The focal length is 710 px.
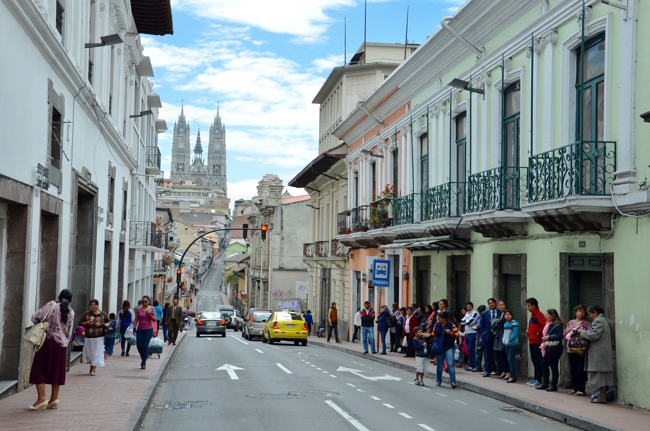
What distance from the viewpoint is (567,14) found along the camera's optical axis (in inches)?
539

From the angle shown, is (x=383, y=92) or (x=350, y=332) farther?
(x=350, y=332)

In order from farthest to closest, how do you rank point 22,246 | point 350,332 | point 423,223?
point 350,332
point 423,223
point 22,246

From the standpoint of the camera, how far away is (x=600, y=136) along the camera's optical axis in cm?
1279

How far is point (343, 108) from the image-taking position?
38.0m

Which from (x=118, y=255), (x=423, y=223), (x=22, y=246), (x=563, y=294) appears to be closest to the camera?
(x=22, y=246)

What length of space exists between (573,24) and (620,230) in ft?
13.9

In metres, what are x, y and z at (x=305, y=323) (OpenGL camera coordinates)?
(-0.83, -4.45, -29.39)

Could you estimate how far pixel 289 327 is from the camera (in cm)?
2884

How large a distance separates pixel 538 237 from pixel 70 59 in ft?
33.2

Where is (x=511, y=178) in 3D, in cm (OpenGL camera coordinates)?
(406, 79, -1544)

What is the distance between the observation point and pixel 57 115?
1401cm

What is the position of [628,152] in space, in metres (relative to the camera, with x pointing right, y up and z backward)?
(4.97, 1.04, -11.63)

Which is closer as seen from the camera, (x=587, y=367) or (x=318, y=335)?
(x=587, y=367)

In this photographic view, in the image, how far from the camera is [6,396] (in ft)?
35.7

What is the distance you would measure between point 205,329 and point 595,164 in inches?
1074

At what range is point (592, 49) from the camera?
43.4 ft

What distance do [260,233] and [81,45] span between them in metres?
48.1

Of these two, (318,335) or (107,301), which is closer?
(107,301)

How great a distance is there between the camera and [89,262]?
18.2m

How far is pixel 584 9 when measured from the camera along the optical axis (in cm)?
1285

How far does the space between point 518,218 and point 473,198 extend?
6.81ft

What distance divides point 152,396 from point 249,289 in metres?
61.8
